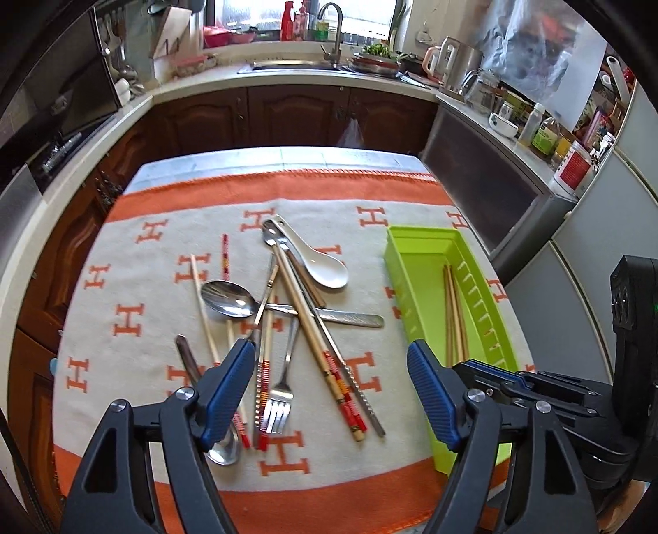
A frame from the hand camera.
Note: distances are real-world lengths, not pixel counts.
how far apart the point at <369, 195> and the point at <453, 357>
Reply in plain English.
Answer:
The point at <369, 195> and the point at <453, 357> are 11.4 inches apart.
how far apart the point at <327, 261> and the point at <179, 261>
Reply in plain English.
Answer:
The point at <327, 261> and the point at <179, 261> are 7.8 inches apart.
how far apart the point at <181, 215> and the point at <473, 139>
Reply in plain English.
Answer:
The point at <181, 215> and the point at <473, 139> are 34.3 inches apart.
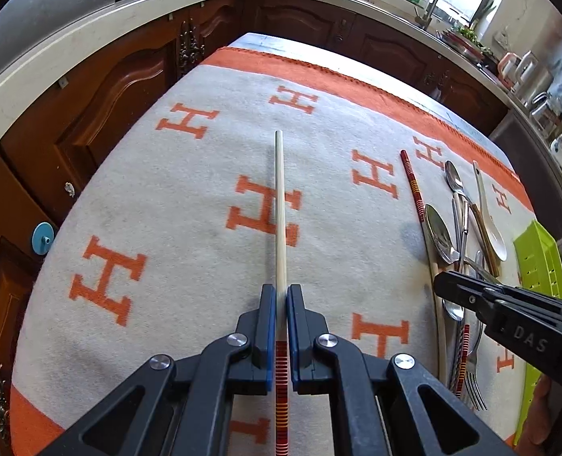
how far apart the point at <252, 245> and the point at <323, 299>
Reply in plain English.
Answer:
The point at <252, 245> and the point at <323, 299> are 2.1 inches apart.
how far apart the point at <179, 275> and the point at <269, 436>
Reply in plain English.
Answer:
The point at <179, 275> and the point at <269, 436> are 4.1 inches apart.
how far apart the point at <364, 235> and the point at <338, 278>
Reply in plain English.
Answer:
The point at <364, 235> and the point at <338, 278> are 1.6 inches apart.
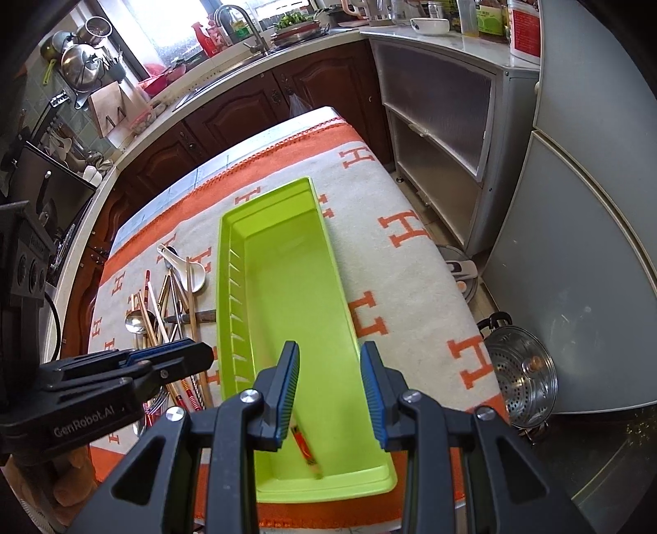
how far apart the point at <364, 201> and the point at <516, 392>
Reply in plain English.
Answer:
The point at <364, 201> and the point at <516, 392> are 20.7 inches apart.
how far apart the point at <442, 371> and the point at <248, 157>
Reply in plain English.
Answer:
The point at <442, 371> and the point at <248, 157> are 18.4 inches apart.
how far apart the point at <254, 250> and the point at <286, 107>
Reply in plain English.
Answer:
The point at <254, 250> and the point at <286, 107> are 30.8 inches apart.
